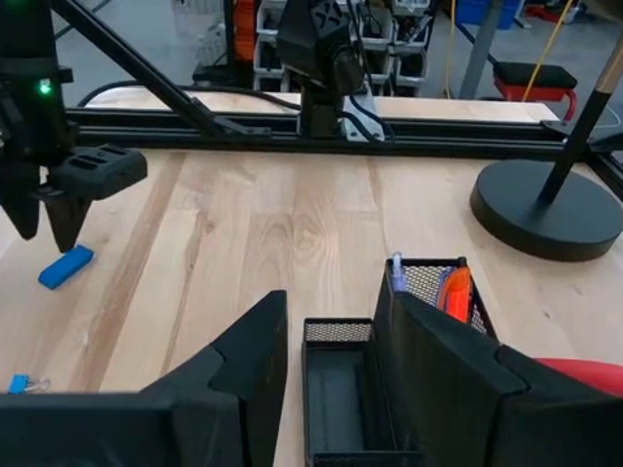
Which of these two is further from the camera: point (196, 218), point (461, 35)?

point (461, 35)

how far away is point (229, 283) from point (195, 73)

about 244.0 cm

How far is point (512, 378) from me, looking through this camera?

about 6.3 cm

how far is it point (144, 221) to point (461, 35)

about 326.6 cm

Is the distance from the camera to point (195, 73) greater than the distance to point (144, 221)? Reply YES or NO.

YES

